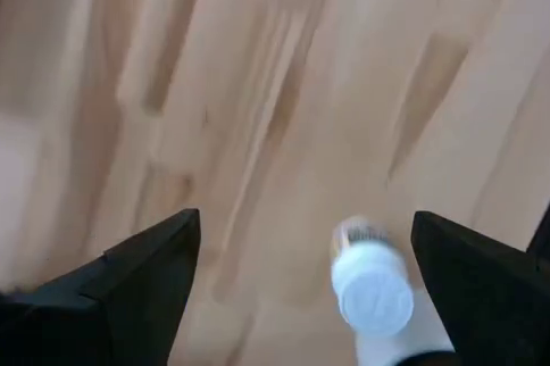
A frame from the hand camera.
how far is the white bottle at (372, 290) off the gripper centerline, left or right? (in millimetres) Return JSON. Positive means right.
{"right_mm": 53}
If the end effector travels 200 millimetres straight along where it's pointed, does it stop short of the white bottle at (372, 290)? Return JSON.
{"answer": false}
